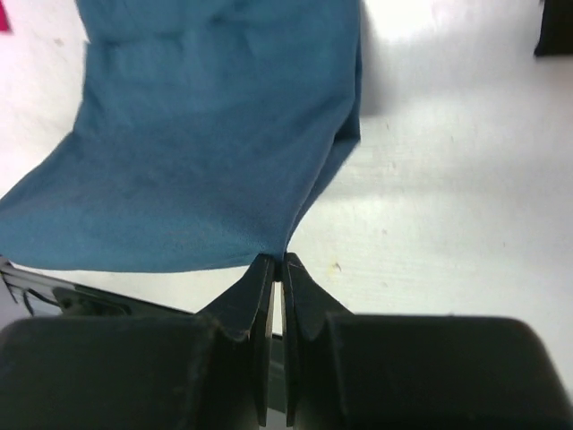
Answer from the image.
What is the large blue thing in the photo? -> It is a piece of fabric, such as a cloth or garment.
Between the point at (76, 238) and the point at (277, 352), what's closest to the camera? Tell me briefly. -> The point at (76, 238) is closest.
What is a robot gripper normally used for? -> Grasping and moving objects
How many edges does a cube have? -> A cube has twelve edges.
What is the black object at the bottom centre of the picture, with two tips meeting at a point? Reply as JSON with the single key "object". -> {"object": "gripper"}
